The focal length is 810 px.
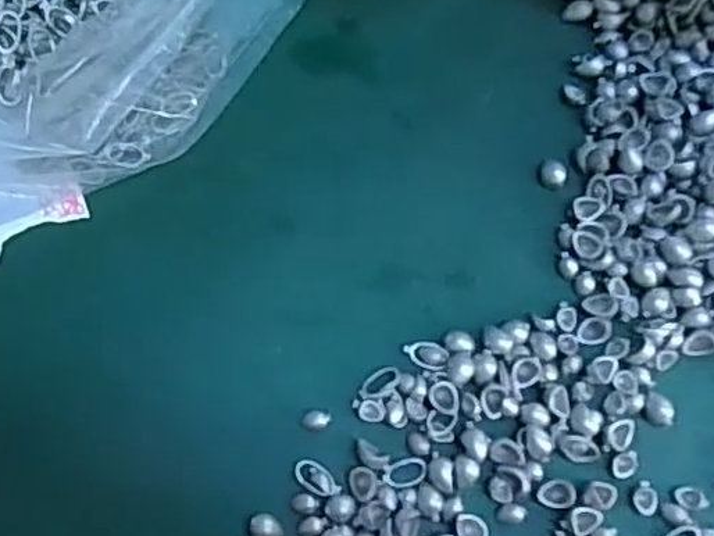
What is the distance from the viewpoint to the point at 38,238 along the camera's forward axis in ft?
0.987

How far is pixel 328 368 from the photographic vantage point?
0.302 metres

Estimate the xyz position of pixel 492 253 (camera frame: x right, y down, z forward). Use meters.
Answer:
(0.052, -0.006, 0.331)

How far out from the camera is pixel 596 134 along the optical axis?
351mm

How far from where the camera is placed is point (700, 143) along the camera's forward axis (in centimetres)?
33.9

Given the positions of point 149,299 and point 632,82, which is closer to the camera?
point 149,299

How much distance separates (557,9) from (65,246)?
0.778 ft

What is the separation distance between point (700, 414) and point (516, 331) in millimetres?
75

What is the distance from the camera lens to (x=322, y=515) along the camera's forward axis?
0.284m

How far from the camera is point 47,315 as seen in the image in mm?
299

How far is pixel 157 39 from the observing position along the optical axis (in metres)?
0.316

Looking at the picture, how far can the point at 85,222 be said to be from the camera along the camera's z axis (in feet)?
1.003

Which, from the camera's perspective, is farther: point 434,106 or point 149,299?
point 434,106

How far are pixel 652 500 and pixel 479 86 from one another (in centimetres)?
17.5

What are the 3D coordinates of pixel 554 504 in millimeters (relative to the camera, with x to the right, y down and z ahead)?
(69, 85, 300)

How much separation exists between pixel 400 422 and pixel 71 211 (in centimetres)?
14.9

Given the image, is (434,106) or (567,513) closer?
(567,513)

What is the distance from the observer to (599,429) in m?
0.310

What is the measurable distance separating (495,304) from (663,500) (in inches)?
3.60

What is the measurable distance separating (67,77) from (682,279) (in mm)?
247

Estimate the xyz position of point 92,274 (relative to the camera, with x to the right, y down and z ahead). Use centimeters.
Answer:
(-10.3, 0.2, 30.4)
